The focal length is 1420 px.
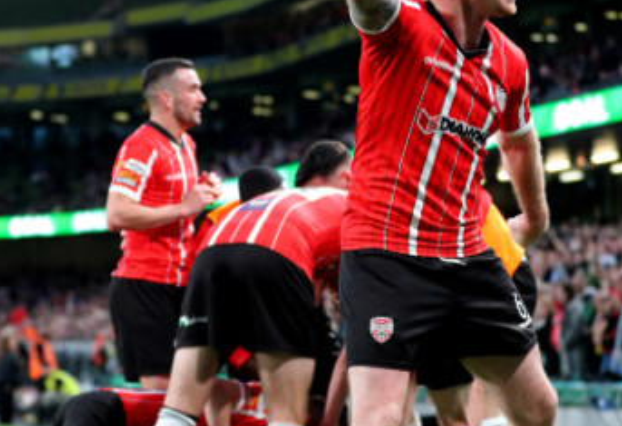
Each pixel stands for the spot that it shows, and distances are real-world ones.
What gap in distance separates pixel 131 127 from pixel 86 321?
54.2 feet

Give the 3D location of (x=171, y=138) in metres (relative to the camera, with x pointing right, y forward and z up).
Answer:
(-0.73, 7.51, 0.39)

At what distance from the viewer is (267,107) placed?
54359mm

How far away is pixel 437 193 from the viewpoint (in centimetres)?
466

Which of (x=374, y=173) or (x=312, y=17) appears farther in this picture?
(x=312, y=17)

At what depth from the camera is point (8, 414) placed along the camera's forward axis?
1100 inches

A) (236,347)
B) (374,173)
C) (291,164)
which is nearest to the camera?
(374,173)

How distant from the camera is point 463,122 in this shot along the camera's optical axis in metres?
4.72

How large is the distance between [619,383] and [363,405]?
11561 millimetres

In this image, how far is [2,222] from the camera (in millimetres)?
54638

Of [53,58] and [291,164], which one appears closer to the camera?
[291,164]

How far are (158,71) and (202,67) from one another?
45.3 meters

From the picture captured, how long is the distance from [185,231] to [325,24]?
38.4m

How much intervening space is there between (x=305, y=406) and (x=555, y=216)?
2912cm

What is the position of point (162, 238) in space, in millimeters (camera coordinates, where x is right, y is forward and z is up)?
(-766, 7421, -131)

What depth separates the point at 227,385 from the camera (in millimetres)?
7018

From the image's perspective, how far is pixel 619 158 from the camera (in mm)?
32094

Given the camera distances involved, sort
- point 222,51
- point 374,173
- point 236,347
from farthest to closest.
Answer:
point 222,51 > point 236,347 > point 374,173

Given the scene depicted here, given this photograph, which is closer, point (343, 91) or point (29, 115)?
point (343, 91)

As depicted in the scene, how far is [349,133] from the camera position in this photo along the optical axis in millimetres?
43206

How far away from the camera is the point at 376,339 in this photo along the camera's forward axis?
177 inches

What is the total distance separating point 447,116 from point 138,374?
10.0 ft

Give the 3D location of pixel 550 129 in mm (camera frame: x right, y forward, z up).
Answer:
(5064, 29863, 1768)
